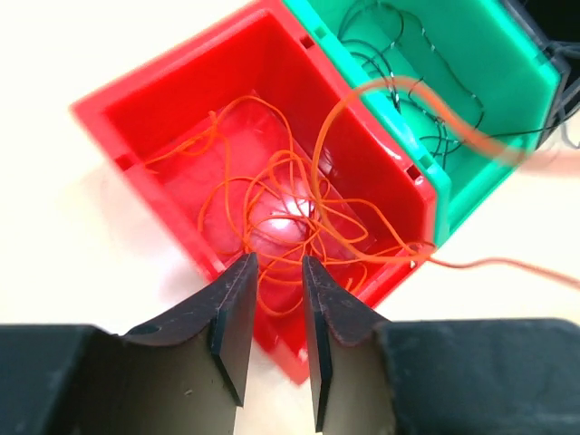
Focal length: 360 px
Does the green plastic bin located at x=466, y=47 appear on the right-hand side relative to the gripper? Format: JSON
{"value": true}
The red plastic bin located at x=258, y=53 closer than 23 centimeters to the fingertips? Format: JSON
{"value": true}
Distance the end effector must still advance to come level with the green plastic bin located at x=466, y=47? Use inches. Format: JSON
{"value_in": 6.6}
